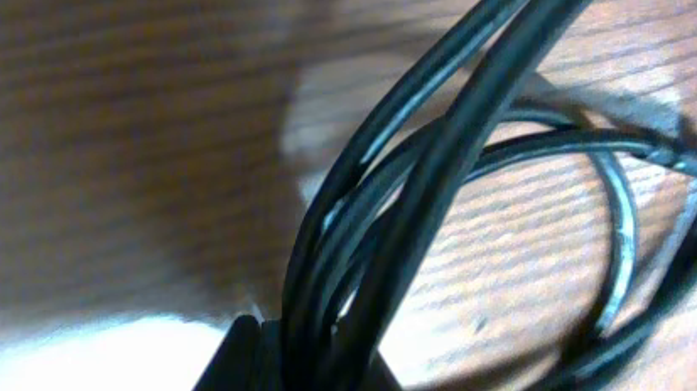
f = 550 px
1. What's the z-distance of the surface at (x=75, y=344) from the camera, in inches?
3.6 inches
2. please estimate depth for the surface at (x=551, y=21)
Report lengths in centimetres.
7.1 centimetres
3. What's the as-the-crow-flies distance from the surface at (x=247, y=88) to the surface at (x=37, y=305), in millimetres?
49 millimetres
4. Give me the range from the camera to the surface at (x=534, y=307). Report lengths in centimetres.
13.3 centimetres
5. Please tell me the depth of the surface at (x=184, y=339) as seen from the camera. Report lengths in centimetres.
9.9 centimetres
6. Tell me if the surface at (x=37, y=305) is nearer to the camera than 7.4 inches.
Yes
